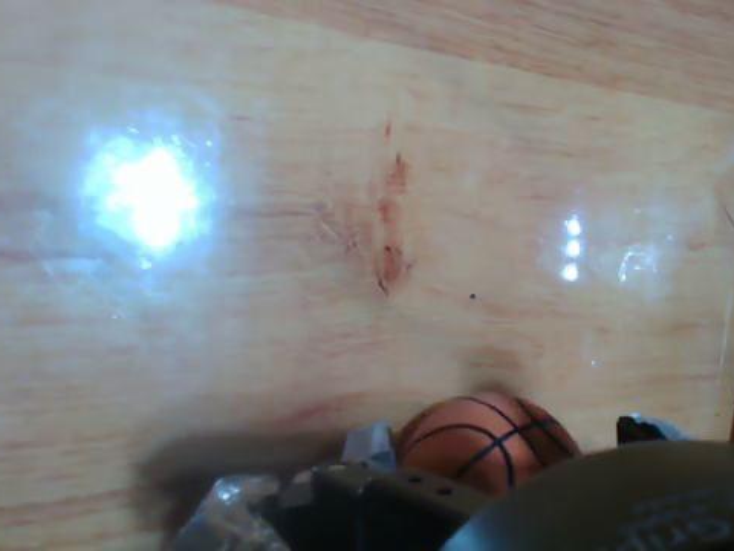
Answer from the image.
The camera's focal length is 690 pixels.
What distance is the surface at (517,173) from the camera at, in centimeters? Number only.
26.5
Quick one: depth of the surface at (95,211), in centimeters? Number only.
22.2
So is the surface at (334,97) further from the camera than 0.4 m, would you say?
No.
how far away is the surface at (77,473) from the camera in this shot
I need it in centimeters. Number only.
21.6
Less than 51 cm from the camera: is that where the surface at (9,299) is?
Yes.
